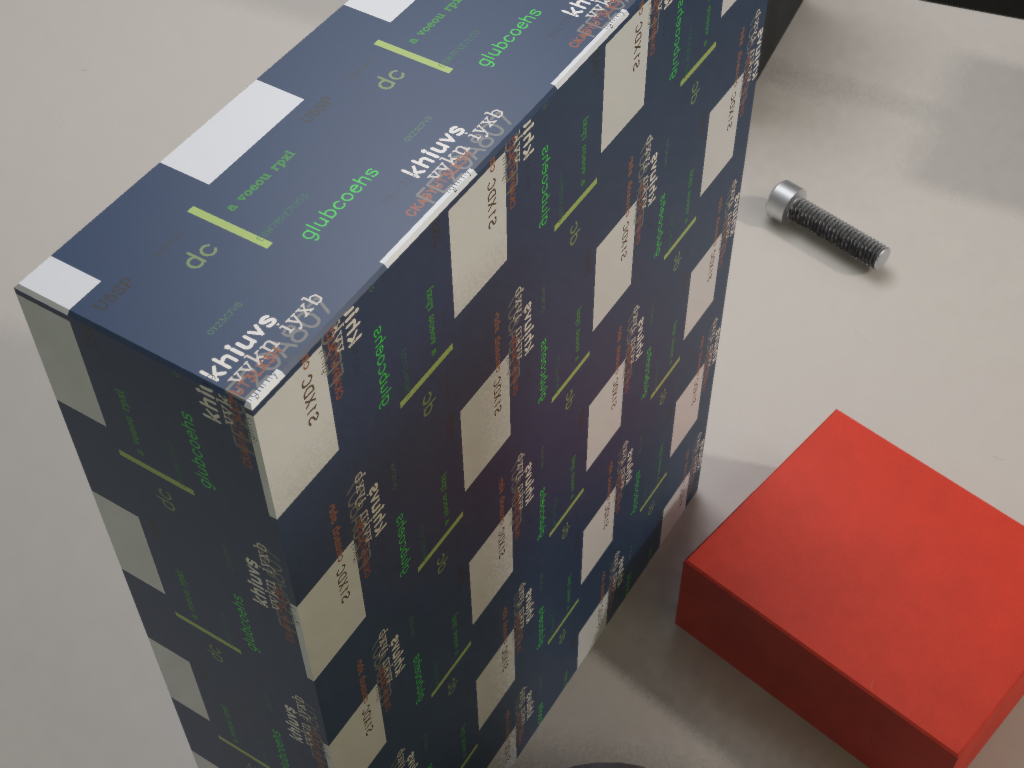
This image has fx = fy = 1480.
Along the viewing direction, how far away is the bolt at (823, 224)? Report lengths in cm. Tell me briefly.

Somewhere near 67 centimeters.

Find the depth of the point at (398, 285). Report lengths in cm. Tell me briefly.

29 centimeters from the camera.

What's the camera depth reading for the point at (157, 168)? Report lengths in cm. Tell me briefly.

About 30 centimeters from the camera.

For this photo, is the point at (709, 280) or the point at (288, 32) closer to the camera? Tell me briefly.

Going with the point at (709, 280).

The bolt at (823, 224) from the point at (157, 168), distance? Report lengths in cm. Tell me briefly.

Approximately 43 centimeters.

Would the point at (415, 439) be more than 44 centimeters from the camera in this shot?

No.

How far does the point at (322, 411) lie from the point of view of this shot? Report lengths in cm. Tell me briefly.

28 centimeters from the camera.

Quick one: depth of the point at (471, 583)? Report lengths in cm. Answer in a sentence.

The camera is 40 centimeters from the point at (471, 583).

